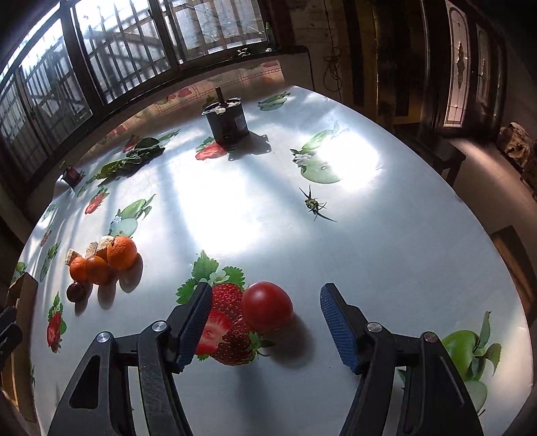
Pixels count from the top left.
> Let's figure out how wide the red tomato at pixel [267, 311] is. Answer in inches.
1.1 inches
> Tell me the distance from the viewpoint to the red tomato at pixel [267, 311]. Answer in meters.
0.106 meters
